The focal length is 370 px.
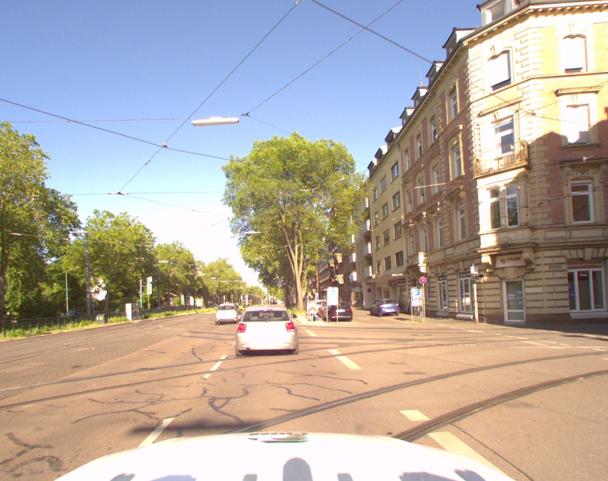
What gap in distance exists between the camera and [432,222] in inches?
1091

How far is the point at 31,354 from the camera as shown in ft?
35.9

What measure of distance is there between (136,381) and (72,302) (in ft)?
242

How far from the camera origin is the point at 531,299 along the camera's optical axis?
63.3ft

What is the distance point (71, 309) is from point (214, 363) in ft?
235

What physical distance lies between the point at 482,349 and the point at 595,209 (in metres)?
13.9

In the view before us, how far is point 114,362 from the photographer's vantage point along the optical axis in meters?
8.97

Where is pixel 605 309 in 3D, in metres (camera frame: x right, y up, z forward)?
(14.78, -3.46, 19.16)

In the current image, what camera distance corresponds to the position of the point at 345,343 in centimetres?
1210

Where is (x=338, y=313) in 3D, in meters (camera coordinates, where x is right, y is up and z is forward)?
(2.29, -5.02, 25.22)

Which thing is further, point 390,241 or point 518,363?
point 390,241

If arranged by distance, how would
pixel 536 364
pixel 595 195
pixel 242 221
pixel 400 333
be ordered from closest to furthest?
pixel 536 364 < pixel 400 333 < pixel 595 195 < pixel 242 221

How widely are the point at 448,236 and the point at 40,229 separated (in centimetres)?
3434

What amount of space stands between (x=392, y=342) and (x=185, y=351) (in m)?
6.80

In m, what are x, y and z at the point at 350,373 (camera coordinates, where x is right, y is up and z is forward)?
(0.90, -2.62, 7.11)

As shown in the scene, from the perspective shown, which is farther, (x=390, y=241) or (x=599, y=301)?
(x=390, y=241)

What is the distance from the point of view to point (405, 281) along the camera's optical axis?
33.3 m

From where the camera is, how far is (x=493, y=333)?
14575 millimetres

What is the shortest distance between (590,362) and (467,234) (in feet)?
49.3

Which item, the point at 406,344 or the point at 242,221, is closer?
the point at 406,344

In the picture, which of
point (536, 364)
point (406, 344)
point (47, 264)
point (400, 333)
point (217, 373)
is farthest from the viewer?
point (47, 264)

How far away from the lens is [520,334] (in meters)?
14.2

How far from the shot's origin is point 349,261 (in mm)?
60719
